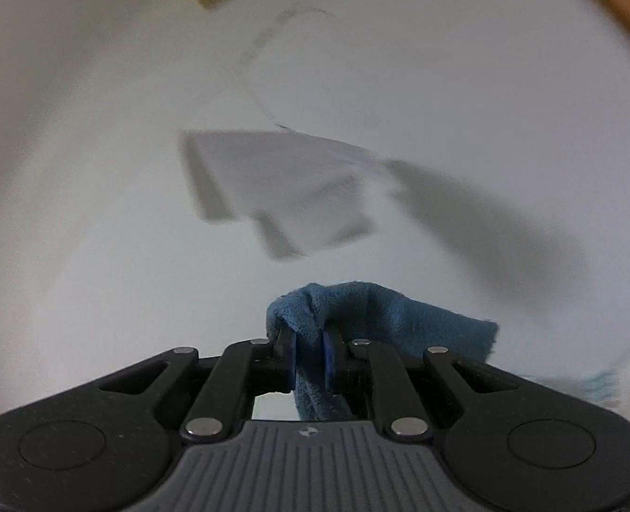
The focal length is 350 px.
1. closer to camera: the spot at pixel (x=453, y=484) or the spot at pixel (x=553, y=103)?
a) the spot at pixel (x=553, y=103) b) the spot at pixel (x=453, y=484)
b) the spot at pixel (x=453, y=484)
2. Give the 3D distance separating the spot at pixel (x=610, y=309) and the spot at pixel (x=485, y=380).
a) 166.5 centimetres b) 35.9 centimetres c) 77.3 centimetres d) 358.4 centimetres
c) 77.3 centimetres
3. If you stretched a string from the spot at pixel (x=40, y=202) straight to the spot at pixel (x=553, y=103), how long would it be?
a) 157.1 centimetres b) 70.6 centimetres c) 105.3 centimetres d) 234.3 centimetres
a) 157.1 centimetres
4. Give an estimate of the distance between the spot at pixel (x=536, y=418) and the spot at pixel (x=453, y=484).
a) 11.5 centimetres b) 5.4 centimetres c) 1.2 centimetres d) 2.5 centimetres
d) 2.5 centimetres
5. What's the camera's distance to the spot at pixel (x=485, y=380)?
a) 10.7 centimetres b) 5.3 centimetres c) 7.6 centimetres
c) 7.6 centimetres
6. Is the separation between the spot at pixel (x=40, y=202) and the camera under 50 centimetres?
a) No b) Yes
a) No
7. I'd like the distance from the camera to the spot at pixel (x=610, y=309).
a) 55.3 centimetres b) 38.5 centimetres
a) 55.3 centimetres
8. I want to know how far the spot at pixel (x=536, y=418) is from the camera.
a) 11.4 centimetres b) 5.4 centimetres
b) 5.4 centimetres
